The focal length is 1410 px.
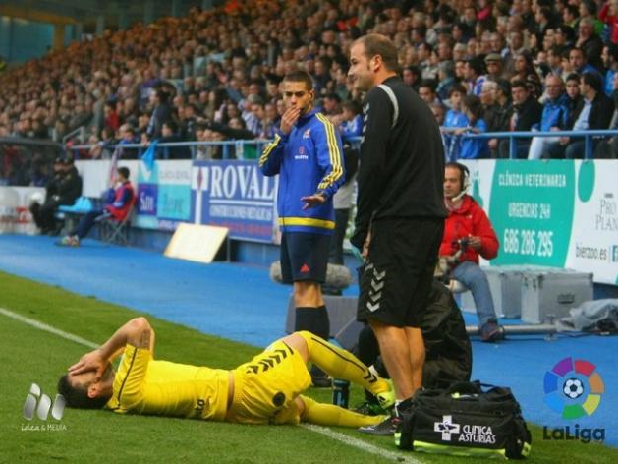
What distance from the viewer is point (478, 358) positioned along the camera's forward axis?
1159 centimetres

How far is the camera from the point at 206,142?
77.8ft

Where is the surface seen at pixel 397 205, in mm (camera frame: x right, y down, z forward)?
(471, -139, 7488)

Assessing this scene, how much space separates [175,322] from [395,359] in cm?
669

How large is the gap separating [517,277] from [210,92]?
44.4 feet

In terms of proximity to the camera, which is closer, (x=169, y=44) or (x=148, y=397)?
(x=148, y=397)

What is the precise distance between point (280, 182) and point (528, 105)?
7.30m

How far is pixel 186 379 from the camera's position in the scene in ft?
25.1

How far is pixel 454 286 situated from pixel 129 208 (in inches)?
597

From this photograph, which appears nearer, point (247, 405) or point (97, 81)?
point (247, 405)

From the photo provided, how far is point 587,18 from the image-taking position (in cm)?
1797

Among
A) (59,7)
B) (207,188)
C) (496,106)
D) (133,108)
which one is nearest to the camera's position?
(496,106)

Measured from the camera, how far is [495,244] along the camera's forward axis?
42.5 ft

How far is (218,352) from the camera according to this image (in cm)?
1147

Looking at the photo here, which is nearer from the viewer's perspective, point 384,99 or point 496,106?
point 384,99

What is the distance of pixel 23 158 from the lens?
31909mm

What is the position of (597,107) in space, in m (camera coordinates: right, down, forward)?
(3.17, -1.37, 15.45)

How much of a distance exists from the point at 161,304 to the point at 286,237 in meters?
6.48

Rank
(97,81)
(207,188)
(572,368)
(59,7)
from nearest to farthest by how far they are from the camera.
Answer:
(572,368)
(207,188)
(97,81)
(59,7)

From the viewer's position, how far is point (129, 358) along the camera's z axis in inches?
295

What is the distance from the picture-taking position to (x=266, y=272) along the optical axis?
20969 millimetres

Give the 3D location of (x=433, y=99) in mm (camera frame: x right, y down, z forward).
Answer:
(1609, -1704, 18140)

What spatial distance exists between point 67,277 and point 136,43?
68.5 ft
